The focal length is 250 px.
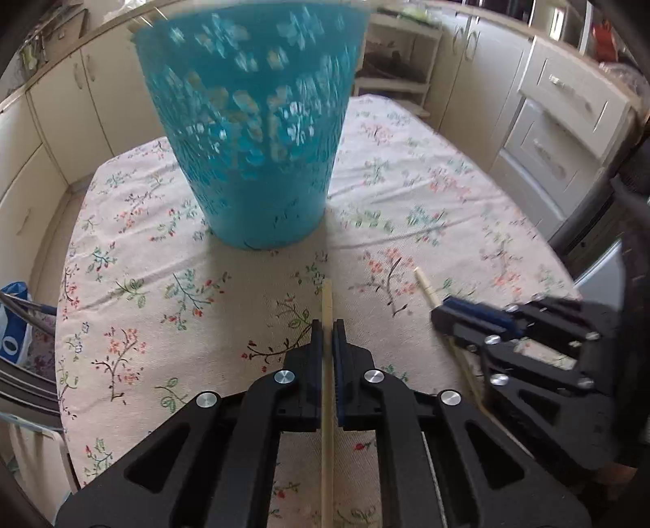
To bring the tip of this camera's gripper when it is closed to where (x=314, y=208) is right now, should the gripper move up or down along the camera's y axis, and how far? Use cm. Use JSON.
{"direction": "up", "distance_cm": 7.4}

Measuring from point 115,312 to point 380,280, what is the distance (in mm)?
204

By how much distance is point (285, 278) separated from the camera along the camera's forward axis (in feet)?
0.560

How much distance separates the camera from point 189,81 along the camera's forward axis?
69 millimetres

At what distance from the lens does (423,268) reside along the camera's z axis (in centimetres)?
18.2

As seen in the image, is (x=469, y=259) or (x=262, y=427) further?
(x=469, y=259)

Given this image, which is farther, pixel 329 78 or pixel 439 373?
pixel 439 373

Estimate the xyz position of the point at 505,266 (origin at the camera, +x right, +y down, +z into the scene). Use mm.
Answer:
(167, 2, 186)

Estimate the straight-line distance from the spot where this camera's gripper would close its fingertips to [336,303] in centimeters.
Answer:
3.4

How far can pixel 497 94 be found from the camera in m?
0.552

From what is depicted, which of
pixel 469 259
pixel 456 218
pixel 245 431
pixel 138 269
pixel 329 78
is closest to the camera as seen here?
pixel 245 431

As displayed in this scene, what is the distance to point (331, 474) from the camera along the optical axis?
97 mm

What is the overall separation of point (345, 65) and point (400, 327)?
15.6 cm

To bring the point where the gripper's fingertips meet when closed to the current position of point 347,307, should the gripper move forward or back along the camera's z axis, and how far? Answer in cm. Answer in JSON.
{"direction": "forward", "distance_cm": 3.0}

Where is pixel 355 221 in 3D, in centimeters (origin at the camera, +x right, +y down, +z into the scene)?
(2.7, -3.5, 20.4)

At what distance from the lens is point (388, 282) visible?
0.174 m

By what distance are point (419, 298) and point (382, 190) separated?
11.4cm

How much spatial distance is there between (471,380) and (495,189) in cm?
23.9

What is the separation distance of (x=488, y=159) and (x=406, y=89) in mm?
444

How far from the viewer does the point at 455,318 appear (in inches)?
5.42

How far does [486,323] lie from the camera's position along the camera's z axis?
12.2 centimetres

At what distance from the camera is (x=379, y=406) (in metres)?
0.066

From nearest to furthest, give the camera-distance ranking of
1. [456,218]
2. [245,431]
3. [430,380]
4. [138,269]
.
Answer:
[245,431] → [430,380] → [138,269] → [456,218]

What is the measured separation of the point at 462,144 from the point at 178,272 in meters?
1.063

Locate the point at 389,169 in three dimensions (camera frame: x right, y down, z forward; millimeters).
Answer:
(71, -102, 250)

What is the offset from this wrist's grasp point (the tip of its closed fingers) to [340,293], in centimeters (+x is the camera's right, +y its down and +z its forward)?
(1.2, -1.5, 3.6)

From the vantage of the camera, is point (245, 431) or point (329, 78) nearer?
point (245, 431)
